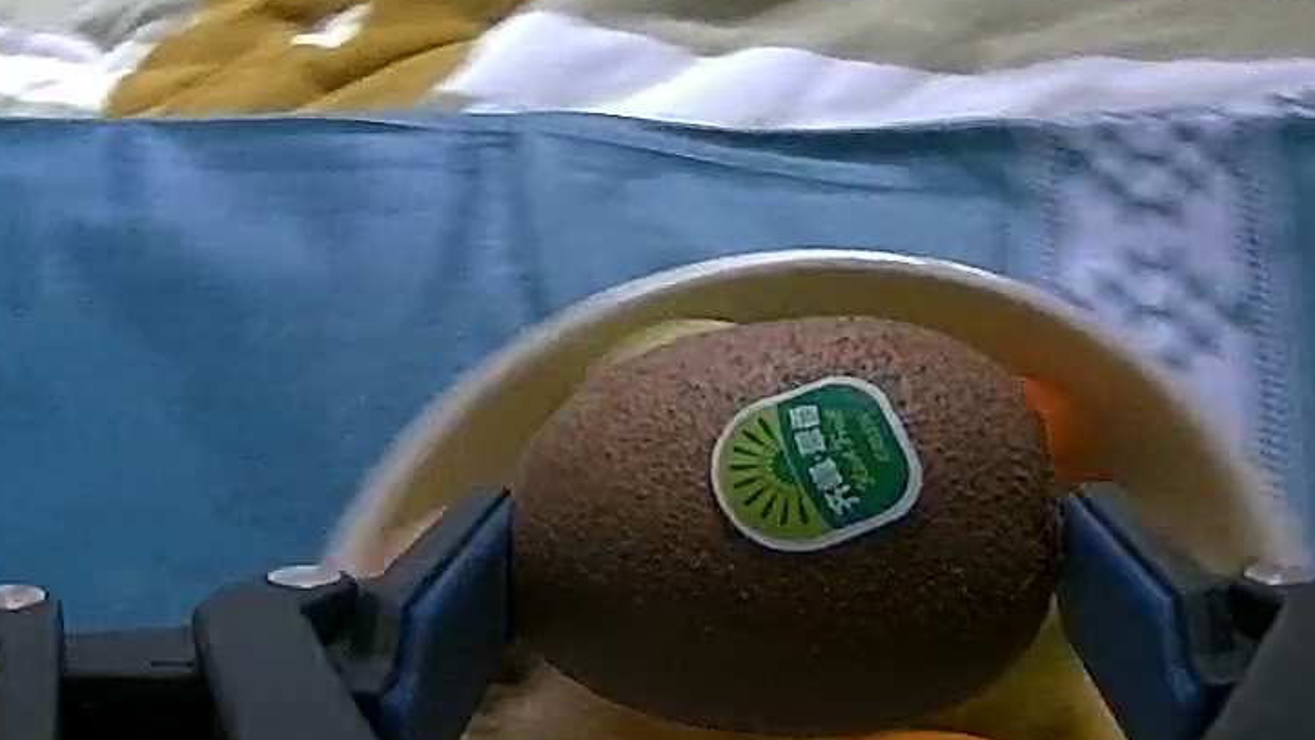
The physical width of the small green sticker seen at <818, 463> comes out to 19 mm.
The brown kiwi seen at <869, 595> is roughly 53 mm across.
